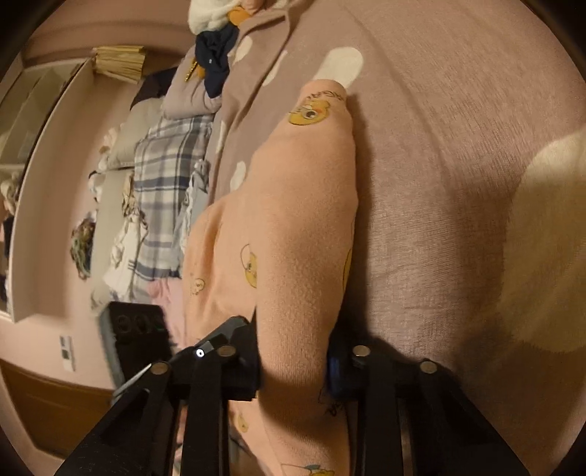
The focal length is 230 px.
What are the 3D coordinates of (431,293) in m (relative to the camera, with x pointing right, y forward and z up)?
(0.047, 0.066, -0.014)

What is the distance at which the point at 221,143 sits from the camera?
0.35 meters

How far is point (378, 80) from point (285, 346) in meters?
0.14

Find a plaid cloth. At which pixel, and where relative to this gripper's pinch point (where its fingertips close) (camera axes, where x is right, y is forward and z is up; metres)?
[165, 190], offset (-0.390, 0.468, 0.224)

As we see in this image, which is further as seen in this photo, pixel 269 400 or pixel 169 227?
pixel 169 227

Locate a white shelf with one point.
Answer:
(44, 183)

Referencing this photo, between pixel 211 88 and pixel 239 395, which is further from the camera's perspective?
pixel 211 88

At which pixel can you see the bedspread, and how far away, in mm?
(458, 165), 58 mm

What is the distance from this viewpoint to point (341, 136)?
0.09 m

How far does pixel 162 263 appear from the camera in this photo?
60.1cm

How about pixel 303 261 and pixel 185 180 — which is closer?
pixel 303 261

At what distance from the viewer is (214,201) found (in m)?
0.39

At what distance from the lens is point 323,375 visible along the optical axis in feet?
0.25

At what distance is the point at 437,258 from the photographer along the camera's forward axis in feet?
0.21

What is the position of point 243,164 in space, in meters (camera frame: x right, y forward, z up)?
(-0.065, 0.282, 0.117)

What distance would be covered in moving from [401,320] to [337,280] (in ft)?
0.10

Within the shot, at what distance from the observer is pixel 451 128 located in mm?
59

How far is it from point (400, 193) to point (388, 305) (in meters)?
0.04

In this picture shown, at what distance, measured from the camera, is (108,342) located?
13.7 centimetres

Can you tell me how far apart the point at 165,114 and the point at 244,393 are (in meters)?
0.94
